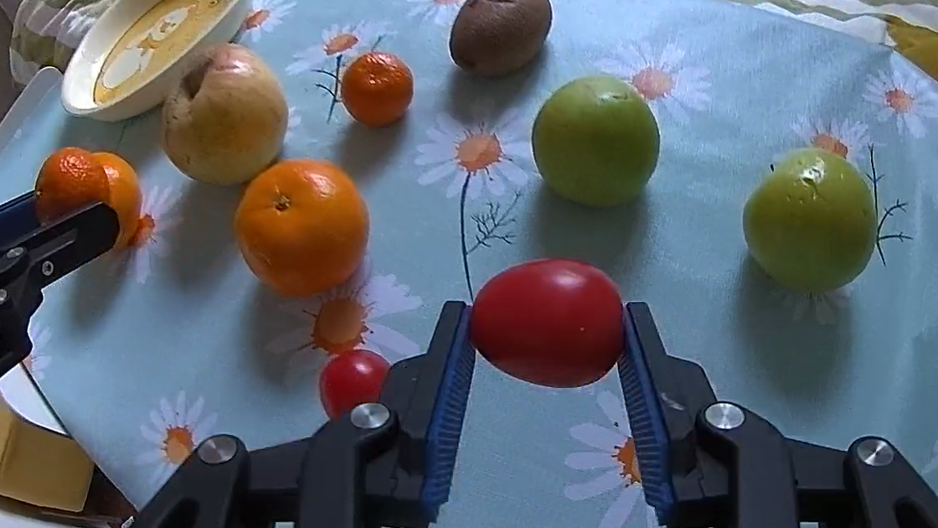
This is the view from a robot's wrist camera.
Input: Suppose the picture is mirrored left-to-right. Is the red tomato seen at column 547, row 322 then to the right or left of the small tomato seen at column 354, row 378?
Output: left
Input: If the photo were rotated 180 degrees, would the small tomato seen at column 354, row 378 be to the right or left of the red tomato seen at column 547, row 322?
Output: right
